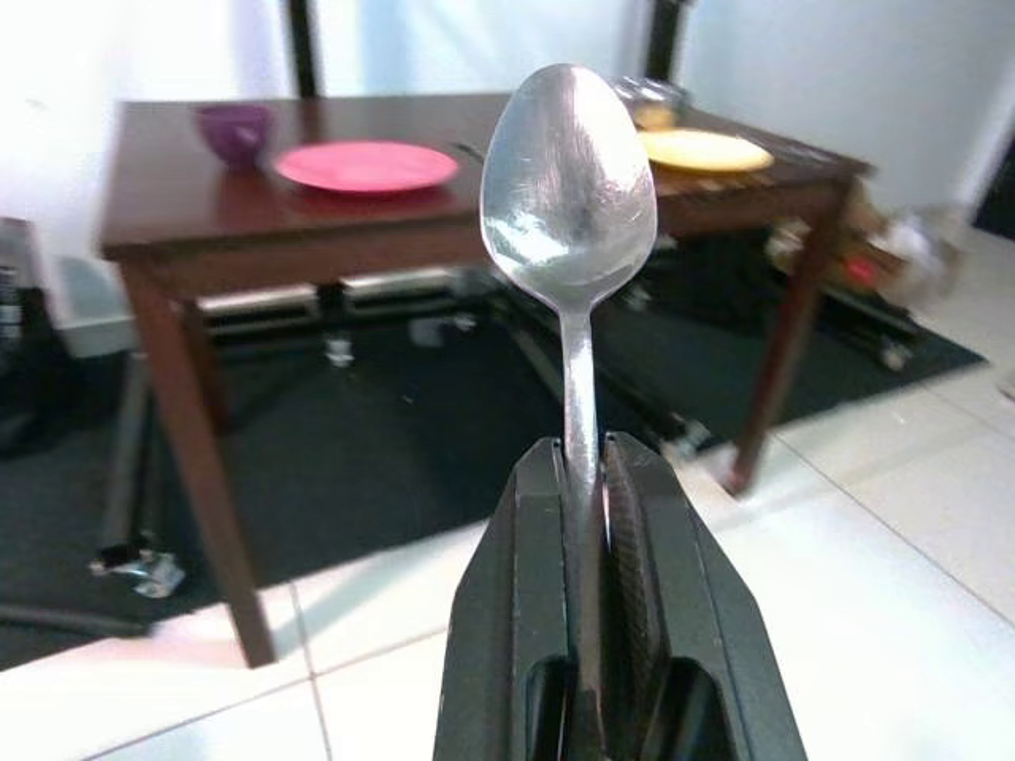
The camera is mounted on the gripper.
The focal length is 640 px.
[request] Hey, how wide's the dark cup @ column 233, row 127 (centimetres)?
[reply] 6.9 centimetres
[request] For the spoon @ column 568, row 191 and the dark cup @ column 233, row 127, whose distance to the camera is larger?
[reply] the dark cup
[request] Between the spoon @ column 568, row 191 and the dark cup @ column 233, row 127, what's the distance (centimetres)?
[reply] 72.0 centimetres
